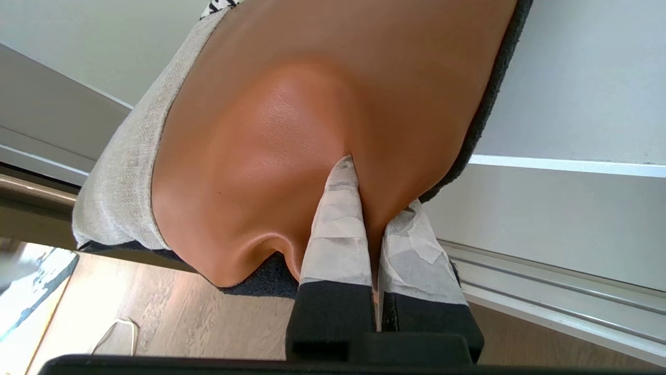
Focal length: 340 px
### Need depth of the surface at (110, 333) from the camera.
Roughly 72.1 inches

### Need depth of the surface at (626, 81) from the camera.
Roughly 8.0 inches

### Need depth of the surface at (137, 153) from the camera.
Roughly 8.3 inches

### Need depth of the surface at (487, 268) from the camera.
Roughly 25.8 inches

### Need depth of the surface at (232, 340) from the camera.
Roughly 45.1 inches

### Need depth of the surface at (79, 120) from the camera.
Roughly 16.8 inches

